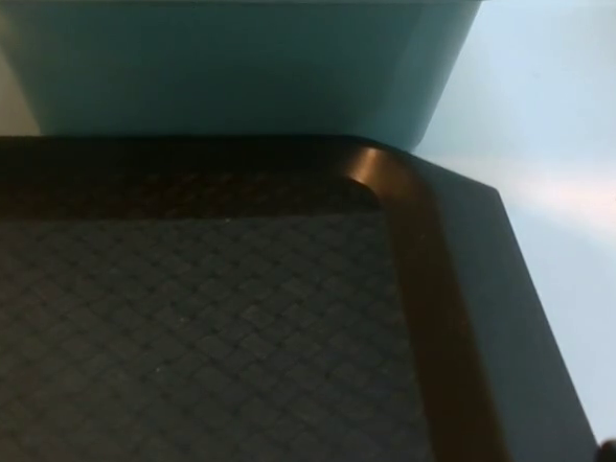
How much distance separates the camera from point (530, 416) (mm)? Write numbers in words. -> Two hundred sixty-three millimetres
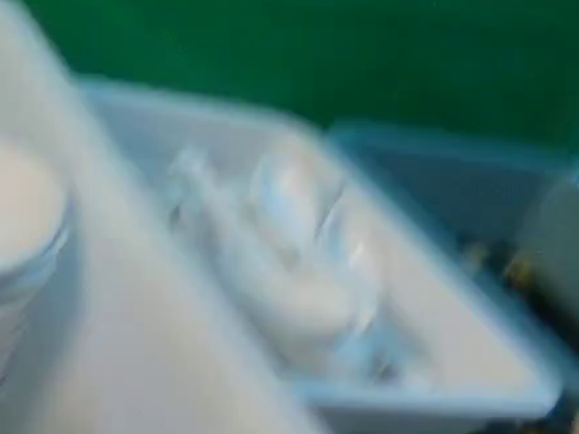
How much distance separates the camera from point (355, 357) (mm)? Write numbers in words. -> Five hundred sixty-nine millimetres
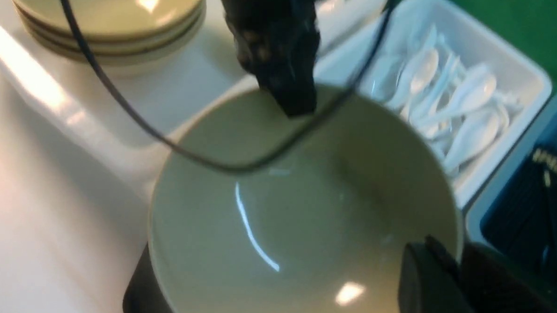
How much distance separates the camera from point (540, 32) (mm)? Write numbers in words. -> Five hundred sixty millimetres
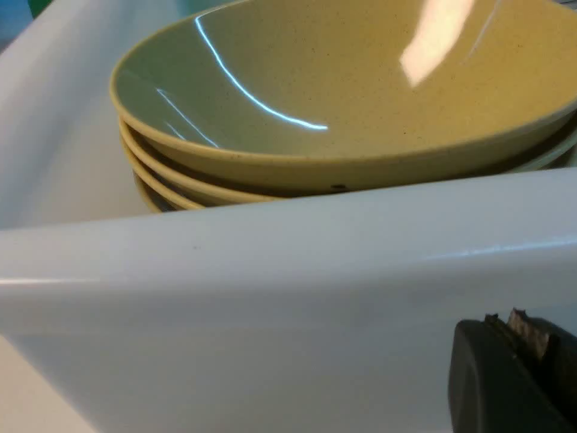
How much distance separates the camera from point (505, 314) (mm)? Write numbers in words. -> One hundred nine millimetres
